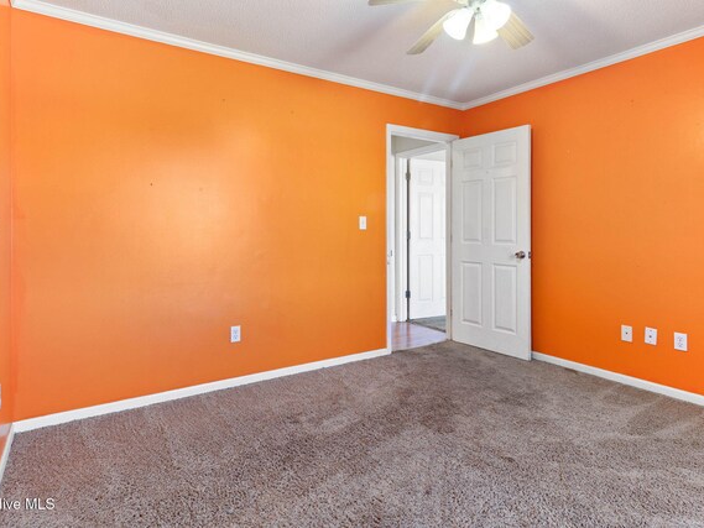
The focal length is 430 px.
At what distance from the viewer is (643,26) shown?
277cm

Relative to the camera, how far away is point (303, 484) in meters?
1.93

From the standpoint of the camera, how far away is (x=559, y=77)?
3.59 meters

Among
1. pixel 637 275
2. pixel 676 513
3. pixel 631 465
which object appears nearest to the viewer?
pixel 676 513

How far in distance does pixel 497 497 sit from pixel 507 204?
266 cm

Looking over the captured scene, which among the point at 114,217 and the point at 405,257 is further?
the point at 405,257

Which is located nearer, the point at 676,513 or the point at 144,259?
the point at 676,513

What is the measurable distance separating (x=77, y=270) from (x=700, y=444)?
3614 mm

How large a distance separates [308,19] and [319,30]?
0.16 metres

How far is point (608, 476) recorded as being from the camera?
6.66 feet

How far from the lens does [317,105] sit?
3510 mm

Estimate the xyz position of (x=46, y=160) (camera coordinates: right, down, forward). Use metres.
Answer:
(-1.77, -0.60, 2.45)

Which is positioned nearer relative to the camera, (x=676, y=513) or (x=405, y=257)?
(x=676, y=513)

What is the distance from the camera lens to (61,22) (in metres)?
2.49

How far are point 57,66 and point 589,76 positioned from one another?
3.69m

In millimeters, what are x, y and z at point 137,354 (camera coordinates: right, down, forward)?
(-1388, 585, 2765)

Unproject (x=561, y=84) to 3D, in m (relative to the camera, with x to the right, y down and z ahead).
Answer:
(1.71, -1.47, 3.61)

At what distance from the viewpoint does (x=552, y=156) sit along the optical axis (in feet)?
12.1

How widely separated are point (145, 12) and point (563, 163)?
3.22m

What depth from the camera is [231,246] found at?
312 centimetres

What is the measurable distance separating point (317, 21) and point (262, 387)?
97.4 inches

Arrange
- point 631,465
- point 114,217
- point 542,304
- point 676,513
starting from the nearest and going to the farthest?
1. point 676,513
2. point 631,465
3. point 114,217
4. point 542,304

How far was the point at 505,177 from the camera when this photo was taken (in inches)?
154
